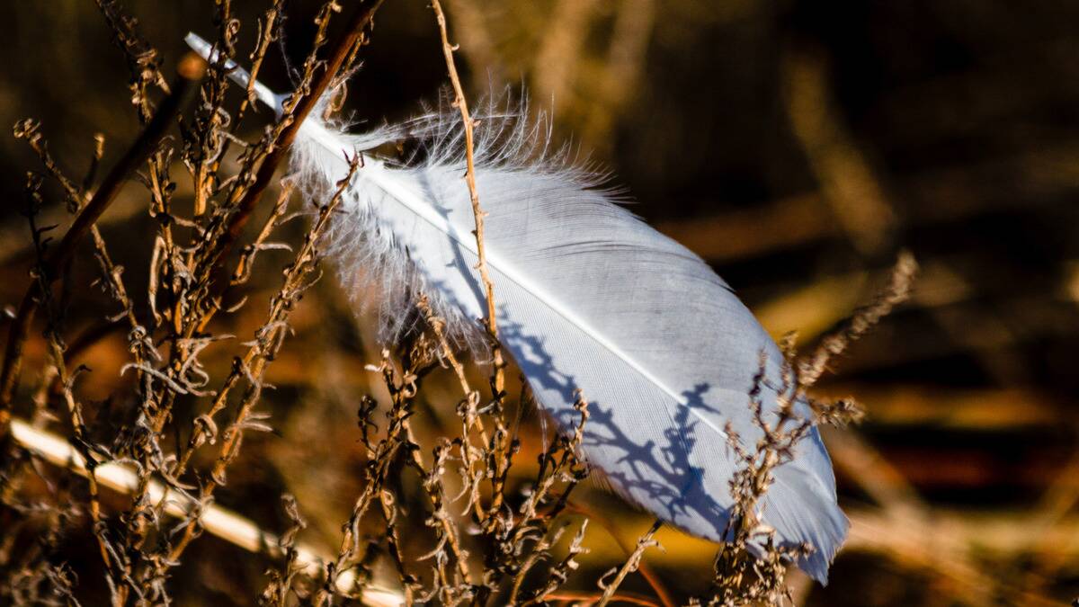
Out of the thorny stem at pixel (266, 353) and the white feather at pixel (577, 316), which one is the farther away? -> The more distant is the white feather.
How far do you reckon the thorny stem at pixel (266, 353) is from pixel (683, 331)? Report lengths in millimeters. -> Looks like 58 millimeters.
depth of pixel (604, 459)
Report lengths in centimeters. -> The depth is 12.5 centimeters.
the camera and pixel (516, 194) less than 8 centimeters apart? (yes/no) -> No.
